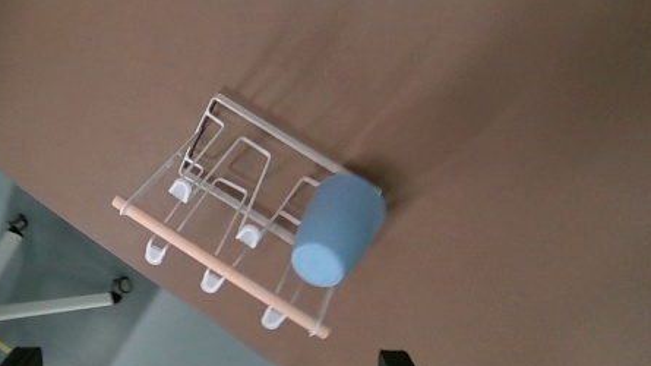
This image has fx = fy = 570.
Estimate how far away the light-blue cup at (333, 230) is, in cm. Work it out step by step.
Physical size: about 7.2 cm
Endpoints: (304, 213), (366, 249)
Size in the image = sqrt((366 - 304)^2 + (249 - 213)^2) = 72 px
Distance from the camera = focal length * physical size / size in the image = 570 * 7.2 / 72 = 57.0 cm
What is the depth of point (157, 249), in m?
0.61
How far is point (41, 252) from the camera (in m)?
2.30
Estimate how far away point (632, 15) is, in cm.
47.6
